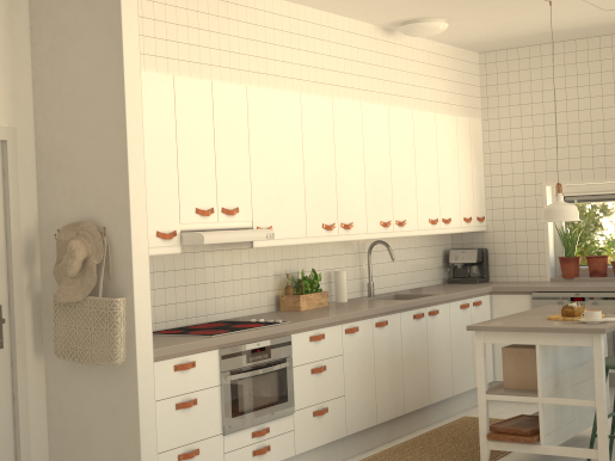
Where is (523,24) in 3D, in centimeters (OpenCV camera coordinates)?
(159, -152, 798)

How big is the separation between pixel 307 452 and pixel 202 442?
1.12 m

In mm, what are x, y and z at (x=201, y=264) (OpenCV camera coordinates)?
(-639, 204, 6332)

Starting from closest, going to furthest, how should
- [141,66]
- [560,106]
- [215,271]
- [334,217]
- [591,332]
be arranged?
[141,66]
[591,332]
[215,271]
[334,217]
[560,106]

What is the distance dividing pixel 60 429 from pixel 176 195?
136 cm

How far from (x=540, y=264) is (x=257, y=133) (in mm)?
3627

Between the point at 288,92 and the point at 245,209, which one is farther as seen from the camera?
the point at 288,92

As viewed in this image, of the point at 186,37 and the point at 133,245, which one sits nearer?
the point at 133,245

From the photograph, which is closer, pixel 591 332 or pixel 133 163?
pixel 133 163

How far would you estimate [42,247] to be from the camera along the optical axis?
17.0ft

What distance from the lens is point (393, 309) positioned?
23.5 feet

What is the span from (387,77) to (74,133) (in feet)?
10.8

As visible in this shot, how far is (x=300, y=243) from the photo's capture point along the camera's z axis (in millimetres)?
6675

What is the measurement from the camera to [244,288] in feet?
22.0

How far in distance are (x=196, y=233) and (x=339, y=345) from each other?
1454 mm

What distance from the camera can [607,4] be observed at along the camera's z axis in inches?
291

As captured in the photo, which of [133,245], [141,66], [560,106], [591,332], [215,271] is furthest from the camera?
[560,106]

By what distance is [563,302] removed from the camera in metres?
8.33

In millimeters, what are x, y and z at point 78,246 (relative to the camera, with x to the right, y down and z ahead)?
(-1082, 76, 4933)

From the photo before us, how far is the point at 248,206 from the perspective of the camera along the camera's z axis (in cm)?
620

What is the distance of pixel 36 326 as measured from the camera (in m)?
5.17

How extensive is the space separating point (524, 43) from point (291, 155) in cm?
313

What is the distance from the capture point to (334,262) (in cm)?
769
